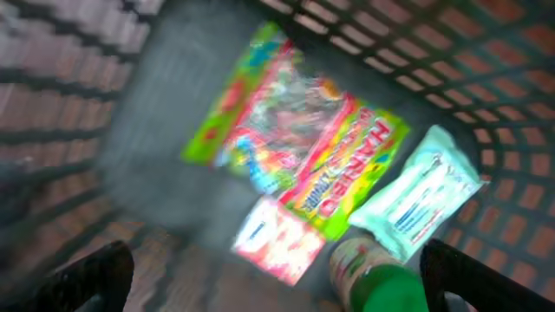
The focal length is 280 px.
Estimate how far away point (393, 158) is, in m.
0.293
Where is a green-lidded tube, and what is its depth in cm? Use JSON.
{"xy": [381, 282], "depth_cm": 22.6}
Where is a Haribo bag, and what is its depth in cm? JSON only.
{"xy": [348, 165], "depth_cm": 27.8}
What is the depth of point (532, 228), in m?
0.232
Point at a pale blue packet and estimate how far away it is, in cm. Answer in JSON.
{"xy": [416, 191], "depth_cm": 27.4}
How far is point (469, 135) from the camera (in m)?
0.285
